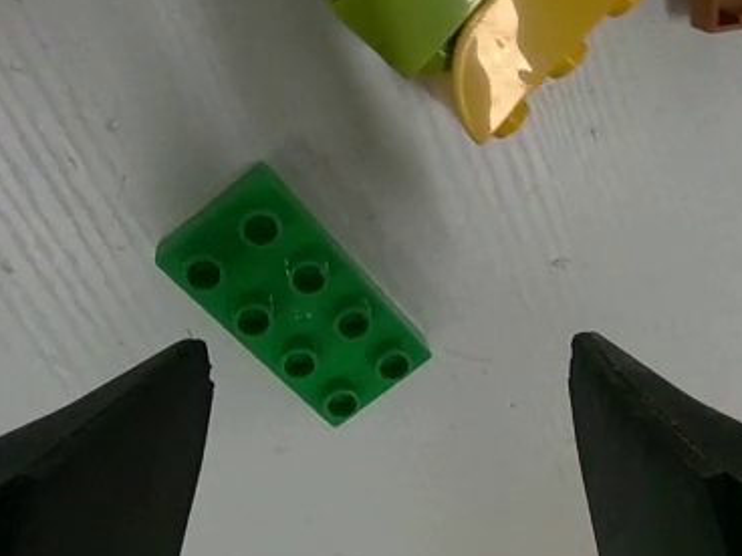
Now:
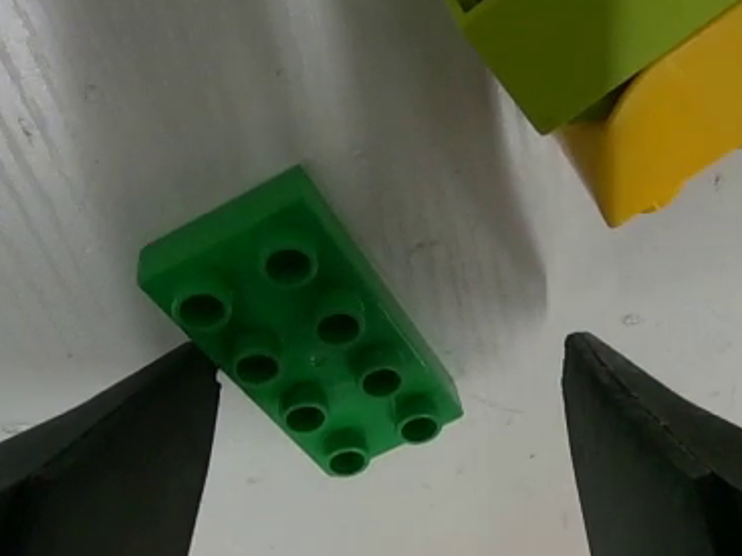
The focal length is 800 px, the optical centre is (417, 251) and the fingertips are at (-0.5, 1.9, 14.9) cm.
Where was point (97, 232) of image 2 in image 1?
[129, 233]
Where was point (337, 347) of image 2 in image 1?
[311, 297]
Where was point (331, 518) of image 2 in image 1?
[348, 477]
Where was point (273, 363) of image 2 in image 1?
[265, 316]
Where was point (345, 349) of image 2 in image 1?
[319, 299]
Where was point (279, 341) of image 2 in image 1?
[266, 296]
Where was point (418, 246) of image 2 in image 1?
[362, 213]
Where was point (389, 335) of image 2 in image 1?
[352, 286]
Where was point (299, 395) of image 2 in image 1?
[291, 345]
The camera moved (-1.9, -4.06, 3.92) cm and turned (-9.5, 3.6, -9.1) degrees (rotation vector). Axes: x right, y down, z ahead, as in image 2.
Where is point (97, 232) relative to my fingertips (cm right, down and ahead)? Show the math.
Match in image 1: (129, 233)
Lens distortion: small
With the camera's turn undone = (129, 233) rotated by (9.5, -3.6, 9.1) degrees = (81, 45)
Parallax in y = 45 - 232 = -187 px
Pixels from centre = 45 - 251 = -206 px
Depth = (focal length · move down - pixels from centre · move ahead) / parallax = (800 · (-4.06) - (-206) · 3.92) / (-187) = (-3248 - (-807.52)) / (-187) = -2440.48 / (-187) = 13.1 cm
Right of the camera = (x - centre x) · depth / focal length = (97 - 417) · 13.1 / 800 = -5.2 cm
Down from the camera = (y - centre y) · depth / focal length = (232 - 251) · 13.1 / 800 = -0.3 cm
Offset = (right, down, depth) - fingertips = (-5.2, -0.3, 13.1) - (-0.5, 1.9, 14.9) = (-4.7, -2.2, -1.8) cm
Between the fingers? no
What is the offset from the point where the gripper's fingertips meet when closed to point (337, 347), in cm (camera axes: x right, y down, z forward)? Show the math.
Match in image 1: (311, 297)
Lens distortion: small
With the camera's turn undone = (311, 297) rotated by (9.5, -3.6, 9.1) degrees = (263, 143)
Parallax in y = 143 - 347 = -204 px
Pixels from centre = 143 - 251 = -108 px
Depth = (focal length · move down - pixels from centre · move ahead) / parallax = (800 · (-4.06) - (-108) · 3.92) / (-204) = (-3248 - (-423.36)) / (-204) = -2824.64 / (-204) = 13.8 cm
Right of the camera = (x - centre x) · depth / focal length = (337 - 417) · 13.8 / 800 = -1.4 cm
Down from the camera = (y - centre y) · depth / focal length = (347 - 251) · 13.8 / 800 = 1.7 cm
Offset = (right, down, depth) - fingertips = (-1.4, 1.7, 13.8) - (-0.5, 1.9, 14.9) = (-0.9, -0.2, -1.1) cm
Between the fingers? yes
